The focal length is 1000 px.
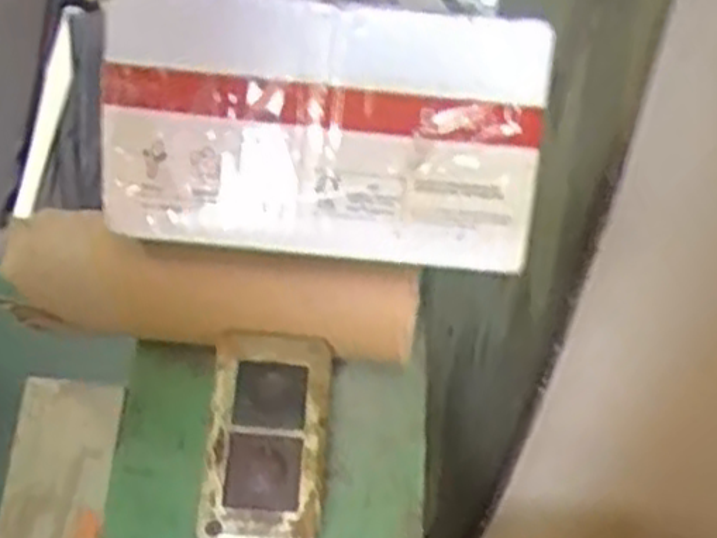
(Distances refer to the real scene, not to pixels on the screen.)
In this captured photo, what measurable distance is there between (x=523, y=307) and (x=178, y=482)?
0.277 meters

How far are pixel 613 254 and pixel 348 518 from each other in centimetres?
16.5

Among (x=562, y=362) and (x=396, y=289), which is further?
(x=562, y=362)

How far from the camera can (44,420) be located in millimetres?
386

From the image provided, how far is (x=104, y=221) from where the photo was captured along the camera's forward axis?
1.140ft

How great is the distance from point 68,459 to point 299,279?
0.115m

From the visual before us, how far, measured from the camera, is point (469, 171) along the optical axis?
0.341 metres

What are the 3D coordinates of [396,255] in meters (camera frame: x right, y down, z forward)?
(0.013, -0.005, 0.349)

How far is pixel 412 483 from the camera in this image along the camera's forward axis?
0.379 m

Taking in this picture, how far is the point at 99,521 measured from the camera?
1.240 feet

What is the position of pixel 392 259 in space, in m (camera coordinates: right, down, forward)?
(0.012, -0.003, 0.351)

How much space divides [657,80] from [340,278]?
143 millimetres

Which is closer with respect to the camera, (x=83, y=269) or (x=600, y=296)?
(x=83, y=269)

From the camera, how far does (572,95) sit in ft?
1.693

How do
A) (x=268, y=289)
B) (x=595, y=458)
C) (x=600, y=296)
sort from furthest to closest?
(x=595, y=458) → (x=600, y=296) → (x=268, y=289)

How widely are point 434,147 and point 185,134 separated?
8.3cm

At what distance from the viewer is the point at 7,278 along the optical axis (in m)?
0.365

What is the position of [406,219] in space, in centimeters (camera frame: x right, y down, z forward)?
(1.6, -1.7, 34.1)

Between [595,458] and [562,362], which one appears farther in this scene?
[595,458]

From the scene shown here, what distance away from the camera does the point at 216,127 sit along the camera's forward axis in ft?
1.082

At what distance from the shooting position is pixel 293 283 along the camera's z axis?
0.362 m

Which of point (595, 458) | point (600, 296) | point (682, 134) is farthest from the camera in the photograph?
point (595, 458)

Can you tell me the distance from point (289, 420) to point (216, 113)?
0.352 feet
